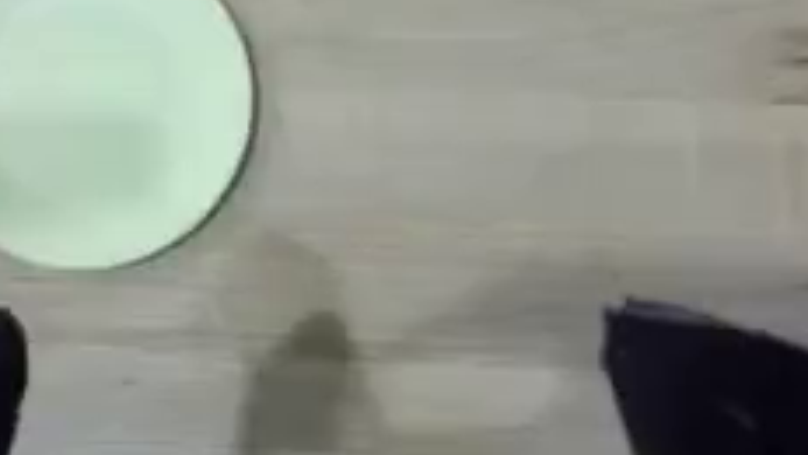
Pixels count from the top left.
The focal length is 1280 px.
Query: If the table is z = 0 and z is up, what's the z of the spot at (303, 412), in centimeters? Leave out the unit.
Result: 0.0
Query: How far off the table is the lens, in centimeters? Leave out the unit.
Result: 42.7
